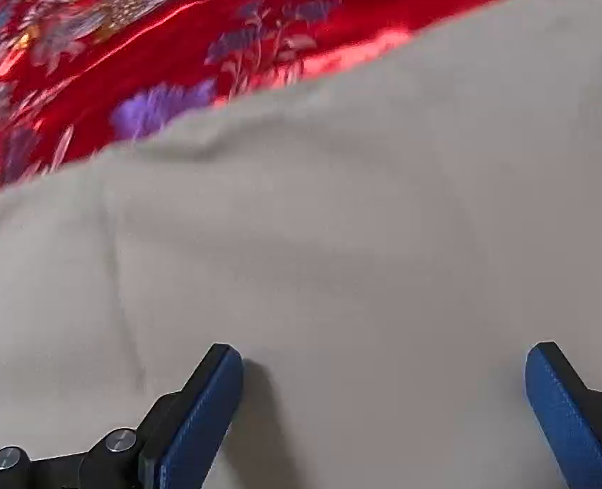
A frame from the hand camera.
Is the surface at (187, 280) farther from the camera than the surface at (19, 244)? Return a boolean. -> False
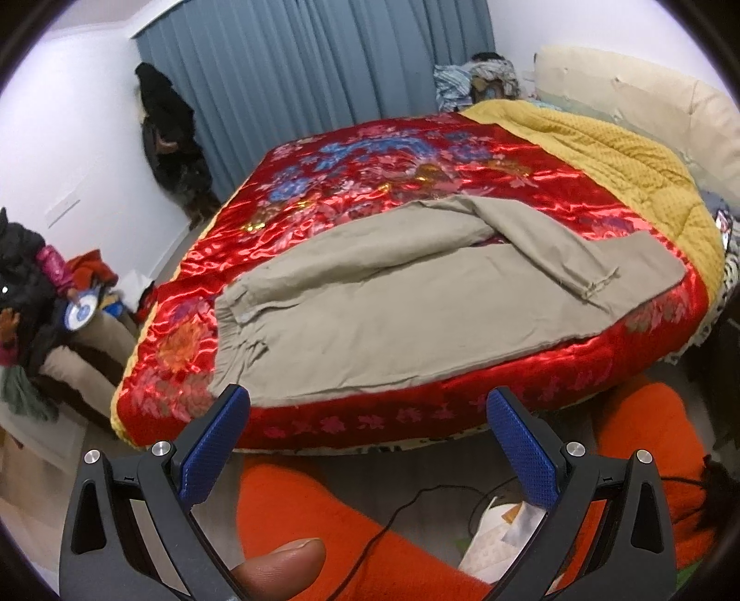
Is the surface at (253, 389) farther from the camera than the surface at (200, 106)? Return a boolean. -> False
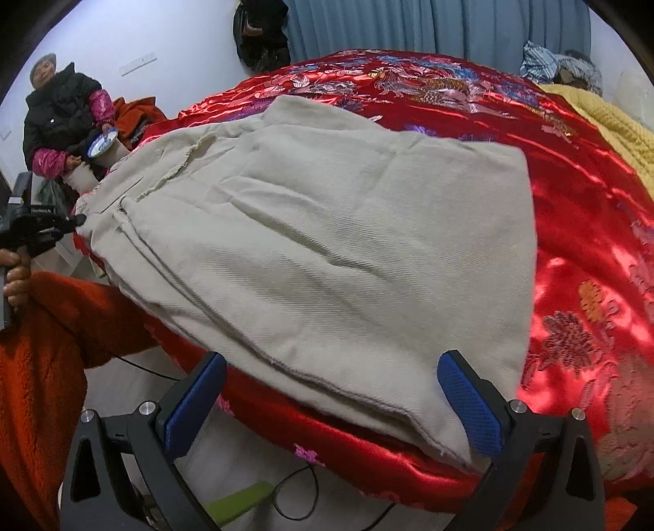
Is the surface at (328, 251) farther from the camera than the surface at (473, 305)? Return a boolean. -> True
